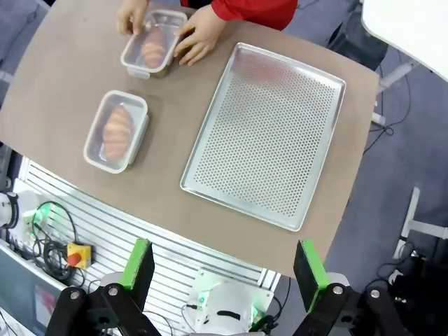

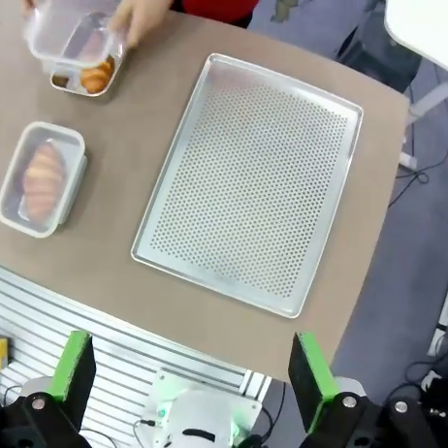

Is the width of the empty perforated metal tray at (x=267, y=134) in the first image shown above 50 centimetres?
no
